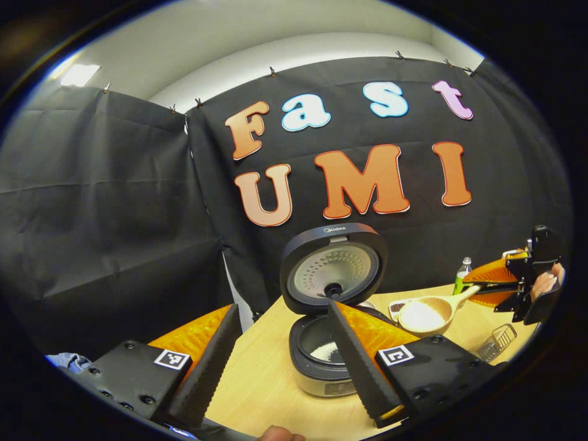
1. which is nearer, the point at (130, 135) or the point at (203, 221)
It looks like the point at (130, 135) is nearer.
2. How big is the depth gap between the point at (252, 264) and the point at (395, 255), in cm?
By about 37.6 centimetres.
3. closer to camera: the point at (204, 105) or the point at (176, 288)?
The point at (176, 288), it seems.
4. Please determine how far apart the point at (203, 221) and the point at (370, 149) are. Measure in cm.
Around 89.6 centimetres.
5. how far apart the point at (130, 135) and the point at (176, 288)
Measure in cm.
It's about 83.7 centimetres.
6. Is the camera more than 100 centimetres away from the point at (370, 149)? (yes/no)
no
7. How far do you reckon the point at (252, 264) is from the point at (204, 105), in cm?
My estimate is 118.6 centimetres.
